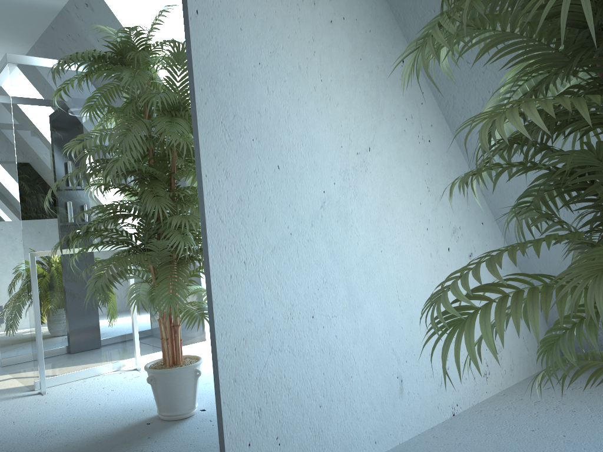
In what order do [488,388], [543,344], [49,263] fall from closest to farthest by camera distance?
[543,344], [49,263], [488,388]

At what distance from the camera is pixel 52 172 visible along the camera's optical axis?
4.22ft

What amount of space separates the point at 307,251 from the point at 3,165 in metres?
0.94

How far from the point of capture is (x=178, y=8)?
1.54m

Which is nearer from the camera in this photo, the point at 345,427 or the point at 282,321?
the point at 282,321

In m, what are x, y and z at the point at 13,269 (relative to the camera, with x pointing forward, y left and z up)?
(1.22, 0.67, -0.10)

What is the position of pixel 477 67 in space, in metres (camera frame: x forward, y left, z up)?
(2.10, -0.71, 0.64)

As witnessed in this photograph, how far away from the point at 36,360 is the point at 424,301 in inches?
58.3

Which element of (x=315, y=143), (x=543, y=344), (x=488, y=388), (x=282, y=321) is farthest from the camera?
(x=488, y=388)

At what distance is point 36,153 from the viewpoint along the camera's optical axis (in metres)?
1.26

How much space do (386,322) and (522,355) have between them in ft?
3.56

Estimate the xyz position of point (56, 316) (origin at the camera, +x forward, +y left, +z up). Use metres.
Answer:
(1.27, 0.60, -0.22)

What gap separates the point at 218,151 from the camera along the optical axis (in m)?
1.58

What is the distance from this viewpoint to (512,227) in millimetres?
2551

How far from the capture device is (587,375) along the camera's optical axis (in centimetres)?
265

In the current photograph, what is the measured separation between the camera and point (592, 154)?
90 centimetres

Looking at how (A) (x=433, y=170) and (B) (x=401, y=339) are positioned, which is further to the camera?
(A) (x=433, y=170)

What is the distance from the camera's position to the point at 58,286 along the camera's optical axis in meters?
1.28

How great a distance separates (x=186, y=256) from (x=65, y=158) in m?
0.42

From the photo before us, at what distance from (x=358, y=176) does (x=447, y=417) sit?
113cm

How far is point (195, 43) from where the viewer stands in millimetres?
1548

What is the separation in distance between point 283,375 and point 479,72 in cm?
141

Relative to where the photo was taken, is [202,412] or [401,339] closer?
[202,412]
